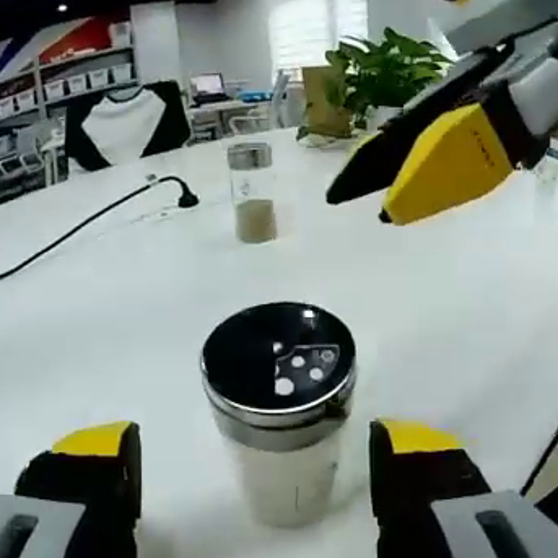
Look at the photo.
Checking the monitor at x=205, y=83 against the potted plant at x=379, y=78, the one with less depth is the potted plant.
The real width of the small jar at x=252, y=179 is roughly 5 cm.
In the real world, the longest dimension of the small jar at x=252, y=179 is about 13 cm.
